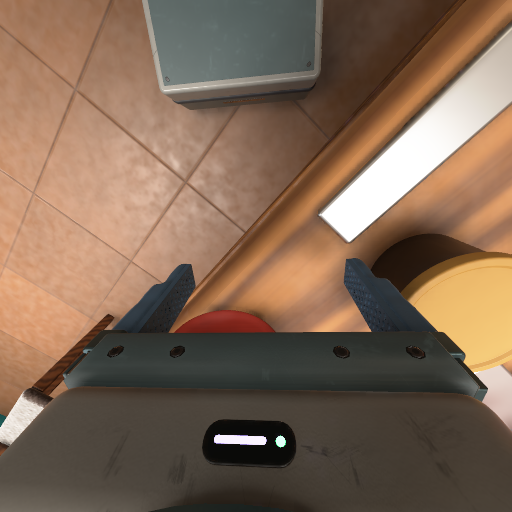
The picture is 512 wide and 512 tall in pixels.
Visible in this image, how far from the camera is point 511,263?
12.4 centimetres

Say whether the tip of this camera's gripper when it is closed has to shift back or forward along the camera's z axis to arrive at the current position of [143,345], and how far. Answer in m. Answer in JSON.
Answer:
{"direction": "back", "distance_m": 0.090}

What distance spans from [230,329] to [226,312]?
0.069 ft

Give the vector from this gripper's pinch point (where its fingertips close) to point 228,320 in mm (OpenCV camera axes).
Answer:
(-36, 52, 59)

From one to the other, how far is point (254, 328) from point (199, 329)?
53 millimetres

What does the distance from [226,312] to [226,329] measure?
0.021 meters

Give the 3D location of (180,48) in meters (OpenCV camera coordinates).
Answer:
(-0.191, -0.524, 0.558)

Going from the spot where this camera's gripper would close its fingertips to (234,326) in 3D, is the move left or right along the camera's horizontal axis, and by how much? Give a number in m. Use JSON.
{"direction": "left", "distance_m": 0.030}

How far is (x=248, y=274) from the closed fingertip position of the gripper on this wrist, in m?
0.047

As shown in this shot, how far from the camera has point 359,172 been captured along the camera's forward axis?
6.26 inches

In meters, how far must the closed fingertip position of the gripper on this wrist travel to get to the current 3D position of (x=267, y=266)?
0.038

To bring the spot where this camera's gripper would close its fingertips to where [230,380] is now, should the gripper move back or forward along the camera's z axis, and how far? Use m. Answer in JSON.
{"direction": "back", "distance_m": 0.104}

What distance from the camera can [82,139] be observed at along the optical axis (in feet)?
2.925

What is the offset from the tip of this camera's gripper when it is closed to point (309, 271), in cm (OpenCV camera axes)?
(4.1, 0.1, 3.8)

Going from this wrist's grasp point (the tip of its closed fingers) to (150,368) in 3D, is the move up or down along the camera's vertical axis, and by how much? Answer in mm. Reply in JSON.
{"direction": "down", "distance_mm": 20}

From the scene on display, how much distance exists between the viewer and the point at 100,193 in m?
0.977

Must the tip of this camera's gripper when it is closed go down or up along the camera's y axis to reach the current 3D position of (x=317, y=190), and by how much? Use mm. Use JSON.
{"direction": "up", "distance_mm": 65}

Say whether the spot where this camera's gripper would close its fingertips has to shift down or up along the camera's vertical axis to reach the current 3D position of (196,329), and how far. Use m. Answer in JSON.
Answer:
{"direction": "down", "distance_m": 0.058}

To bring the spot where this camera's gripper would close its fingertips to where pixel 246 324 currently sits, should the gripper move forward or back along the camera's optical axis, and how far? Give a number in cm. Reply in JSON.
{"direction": "forward", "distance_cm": 5.7}

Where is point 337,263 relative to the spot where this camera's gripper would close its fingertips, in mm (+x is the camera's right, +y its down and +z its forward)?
(64, -6, 33)
